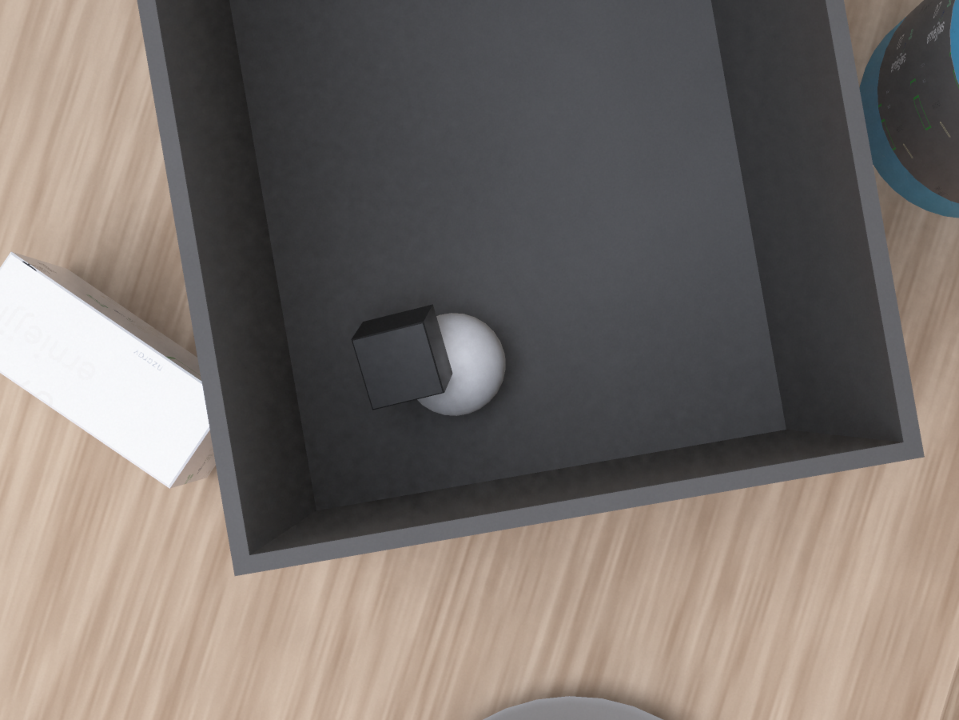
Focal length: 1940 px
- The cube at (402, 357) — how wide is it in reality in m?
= 0.033
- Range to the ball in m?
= 0.732
